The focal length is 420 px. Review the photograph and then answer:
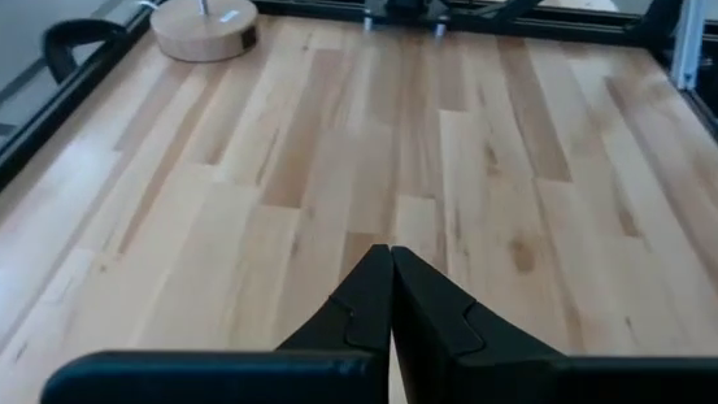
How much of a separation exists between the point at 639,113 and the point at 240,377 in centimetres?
61.3

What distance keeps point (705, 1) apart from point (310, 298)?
637mm

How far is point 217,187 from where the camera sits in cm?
39.9

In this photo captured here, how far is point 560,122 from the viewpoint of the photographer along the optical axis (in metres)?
0.499

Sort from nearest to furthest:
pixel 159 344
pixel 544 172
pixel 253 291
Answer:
pixel 159 344 → pixel 253 291 → pixel 544 172

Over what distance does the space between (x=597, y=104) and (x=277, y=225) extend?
1.404 ft

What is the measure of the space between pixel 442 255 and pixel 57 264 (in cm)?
31.6

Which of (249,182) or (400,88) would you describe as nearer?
(249,182)

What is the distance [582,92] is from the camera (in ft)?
1.787

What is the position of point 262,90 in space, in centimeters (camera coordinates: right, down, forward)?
(-11.8, -13.7, 51.1)

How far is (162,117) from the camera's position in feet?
1.526

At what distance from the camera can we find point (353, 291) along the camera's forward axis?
0.078 meters

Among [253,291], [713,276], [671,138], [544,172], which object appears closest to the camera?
[253,291]

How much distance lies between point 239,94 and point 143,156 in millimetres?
139

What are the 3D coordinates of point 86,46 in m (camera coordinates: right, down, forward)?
(-0.348, -0.199, 0.523)

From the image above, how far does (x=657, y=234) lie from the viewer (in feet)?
1.279

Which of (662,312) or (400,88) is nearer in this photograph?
(662,312)

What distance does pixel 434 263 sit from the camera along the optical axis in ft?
1.165

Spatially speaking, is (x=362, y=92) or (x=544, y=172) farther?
(x=362, y=92)

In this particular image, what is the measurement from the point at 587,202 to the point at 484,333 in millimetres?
406

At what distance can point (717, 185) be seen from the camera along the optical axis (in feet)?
1.439

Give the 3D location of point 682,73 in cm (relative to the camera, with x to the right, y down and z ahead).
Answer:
(43.1, -17.2, 56.1)

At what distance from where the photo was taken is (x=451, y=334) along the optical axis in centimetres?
6.4
